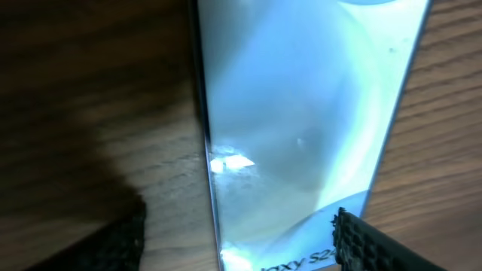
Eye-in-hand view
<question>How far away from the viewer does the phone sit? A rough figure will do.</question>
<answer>Around 8 cm.</answer>
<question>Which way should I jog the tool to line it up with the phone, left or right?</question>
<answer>Right.</answer>
